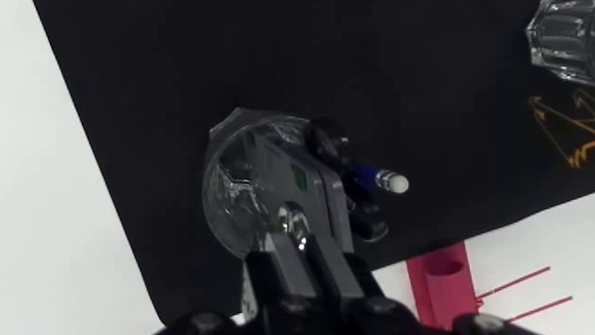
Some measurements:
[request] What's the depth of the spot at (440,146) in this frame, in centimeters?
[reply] 48.7 cm
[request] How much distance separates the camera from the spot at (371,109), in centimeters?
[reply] 47.2 cm
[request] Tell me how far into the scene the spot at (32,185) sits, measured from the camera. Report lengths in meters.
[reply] 0.442 m
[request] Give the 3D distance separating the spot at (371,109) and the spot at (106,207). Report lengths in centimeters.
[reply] 19.6 cm
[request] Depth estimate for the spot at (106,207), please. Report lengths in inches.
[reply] 17.9 in
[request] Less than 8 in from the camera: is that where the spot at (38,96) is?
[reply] no
